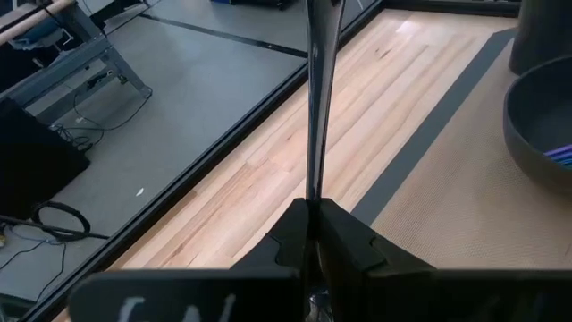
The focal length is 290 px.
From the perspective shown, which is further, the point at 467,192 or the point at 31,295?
the point at 31,295

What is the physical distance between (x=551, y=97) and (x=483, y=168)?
8.8 centimetres

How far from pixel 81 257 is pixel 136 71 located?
2.043 metres

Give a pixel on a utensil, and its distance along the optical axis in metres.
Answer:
(318,98), 0.085 metres

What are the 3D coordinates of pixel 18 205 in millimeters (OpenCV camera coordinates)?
(-1734, 266, 1839)

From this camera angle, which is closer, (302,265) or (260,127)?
(302,265)

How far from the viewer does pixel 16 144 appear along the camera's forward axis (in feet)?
5.758

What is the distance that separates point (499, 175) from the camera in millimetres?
289

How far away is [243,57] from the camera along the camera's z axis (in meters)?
2.471

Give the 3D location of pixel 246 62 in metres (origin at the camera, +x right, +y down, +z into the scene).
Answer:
(-0.351, -0.843, 2.399)

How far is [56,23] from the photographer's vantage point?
2.020 m

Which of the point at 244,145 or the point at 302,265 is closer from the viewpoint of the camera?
the point at 302,265

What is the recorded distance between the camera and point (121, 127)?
2.317 meters

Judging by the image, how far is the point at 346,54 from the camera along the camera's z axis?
19.80 inches

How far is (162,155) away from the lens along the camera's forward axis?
6.320 ft

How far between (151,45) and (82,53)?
4.177ft

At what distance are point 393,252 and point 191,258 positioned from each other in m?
0.319

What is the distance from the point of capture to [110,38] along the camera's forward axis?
387.2cm
